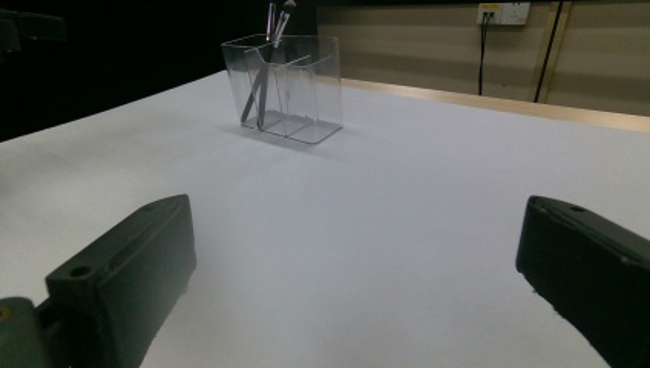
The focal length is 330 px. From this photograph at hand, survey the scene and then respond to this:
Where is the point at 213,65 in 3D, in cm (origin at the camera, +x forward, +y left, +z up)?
(99.8, 33.2, 35.5)

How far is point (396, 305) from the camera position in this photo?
18.8cm

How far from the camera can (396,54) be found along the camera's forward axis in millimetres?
1537

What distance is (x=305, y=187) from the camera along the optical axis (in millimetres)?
298

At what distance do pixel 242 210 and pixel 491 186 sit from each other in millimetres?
206

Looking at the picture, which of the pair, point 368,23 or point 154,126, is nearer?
point 154,126

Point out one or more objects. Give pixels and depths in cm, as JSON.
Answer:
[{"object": "holder", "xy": [287, 85], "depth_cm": 34.0}]

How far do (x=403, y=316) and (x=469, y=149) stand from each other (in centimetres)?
20.3

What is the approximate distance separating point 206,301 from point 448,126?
299mm

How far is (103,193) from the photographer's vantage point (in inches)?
12.68

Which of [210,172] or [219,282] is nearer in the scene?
[219,282]

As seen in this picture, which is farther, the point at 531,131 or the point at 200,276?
the point at 531,131

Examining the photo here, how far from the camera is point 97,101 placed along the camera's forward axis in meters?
0.799

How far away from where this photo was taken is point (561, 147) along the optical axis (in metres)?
0.309

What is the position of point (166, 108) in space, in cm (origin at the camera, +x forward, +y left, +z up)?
(52.3, 24.9, 11.8)

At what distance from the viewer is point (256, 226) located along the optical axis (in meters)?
0.260

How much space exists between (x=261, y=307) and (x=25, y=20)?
387 mm

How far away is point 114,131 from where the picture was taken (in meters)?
0.463
